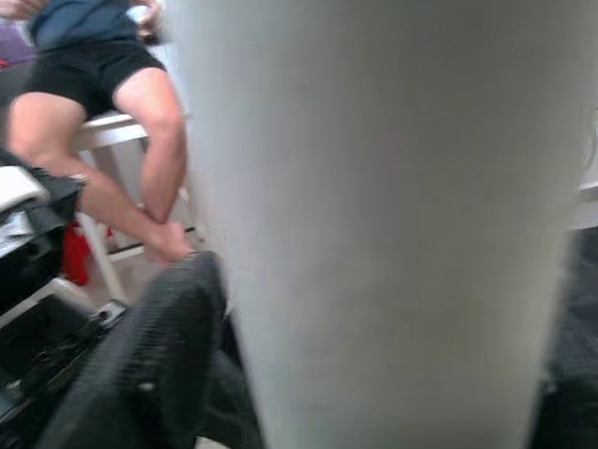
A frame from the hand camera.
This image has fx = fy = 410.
Input: In terms of distance to the camera, which is greater: the spot at (36, 98) or the spot at (181, 334)?
Output: spot at (36, 98)
Input: quick check: the spot at (63, 197) or the spot at (529, 403) closer to cam?
Output: spot at (529, 403)
Input: Report the depth value at the spot at (153, 91). I need it in mm.
Output: 903
Input: Give me the depth of the spot at (24, 435). I need it in mm.
Output: 126
